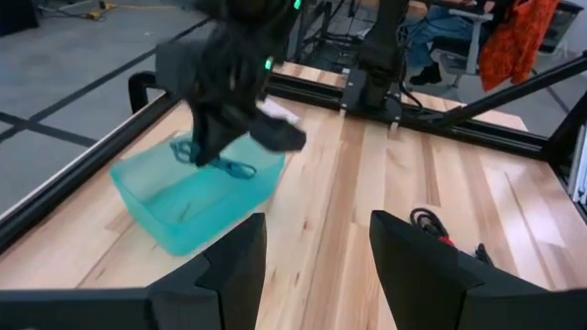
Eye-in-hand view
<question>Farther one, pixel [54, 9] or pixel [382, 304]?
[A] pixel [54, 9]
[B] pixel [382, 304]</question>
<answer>[A] pixel [54, 9]</answer>
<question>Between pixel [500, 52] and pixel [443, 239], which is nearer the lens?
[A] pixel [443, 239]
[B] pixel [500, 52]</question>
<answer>[A] pixel [443, 239]</answer>
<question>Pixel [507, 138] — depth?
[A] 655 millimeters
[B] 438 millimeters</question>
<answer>[A] 655 millimeters</answer>
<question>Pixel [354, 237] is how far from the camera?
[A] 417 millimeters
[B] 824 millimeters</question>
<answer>[A] 417 millimeters</answer>
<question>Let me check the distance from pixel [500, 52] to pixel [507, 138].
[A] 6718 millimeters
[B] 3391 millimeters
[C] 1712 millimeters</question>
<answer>[C] 1712 millimeters</answer>
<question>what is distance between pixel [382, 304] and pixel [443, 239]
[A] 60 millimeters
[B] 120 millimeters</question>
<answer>[B] 120 millimeters</answer>
